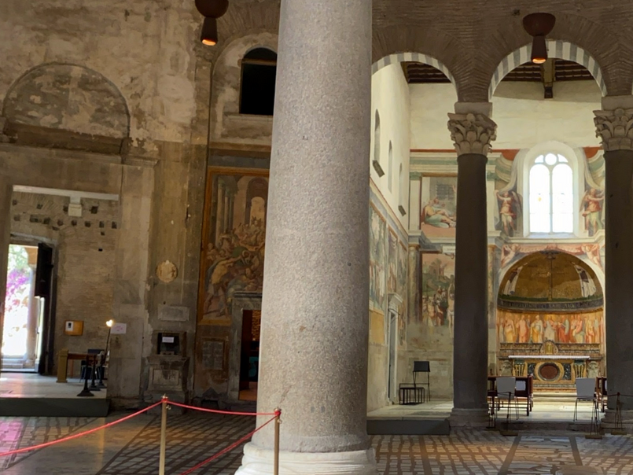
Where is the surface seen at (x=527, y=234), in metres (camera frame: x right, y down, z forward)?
(5.43, -0.06, 24.60)

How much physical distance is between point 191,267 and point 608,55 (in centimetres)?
726

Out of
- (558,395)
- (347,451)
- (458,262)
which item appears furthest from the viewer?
(558,395)

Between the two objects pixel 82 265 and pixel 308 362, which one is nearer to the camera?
pixel 308 362

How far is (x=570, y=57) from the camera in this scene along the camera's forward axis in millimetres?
14964

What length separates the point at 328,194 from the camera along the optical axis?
6.48 meters

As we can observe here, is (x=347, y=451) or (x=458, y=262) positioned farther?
(x=458, y=262)

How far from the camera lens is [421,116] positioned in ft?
81.1

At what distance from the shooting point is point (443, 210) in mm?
24419

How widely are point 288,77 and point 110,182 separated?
374 inches

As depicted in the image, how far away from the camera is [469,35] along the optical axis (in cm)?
1512

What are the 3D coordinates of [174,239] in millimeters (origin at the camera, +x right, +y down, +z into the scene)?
(-2132, 9, 15680)

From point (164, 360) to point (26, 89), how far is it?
461 centimetres

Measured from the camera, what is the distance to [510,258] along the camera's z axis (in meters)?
24.6

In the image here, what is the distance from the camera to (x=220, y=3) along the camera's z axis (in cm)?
1563

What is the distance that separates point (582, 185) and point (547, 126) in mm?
1798

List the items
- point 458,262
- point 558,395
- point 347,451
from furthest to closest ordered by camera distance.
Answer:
1. point 558,395
2. point 458,262
3. point 347,451

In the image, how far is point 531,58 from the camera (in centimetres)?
1481

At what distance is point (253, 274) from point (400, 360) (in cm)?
843

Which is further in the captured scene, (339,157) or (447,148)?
(447,148)

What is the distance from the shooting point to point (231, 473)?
365 inches

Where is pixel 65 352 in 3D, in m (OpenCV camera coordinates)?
(-6.01, 2.78, 25.52)

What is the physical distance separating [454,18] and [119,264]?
6.44 metres
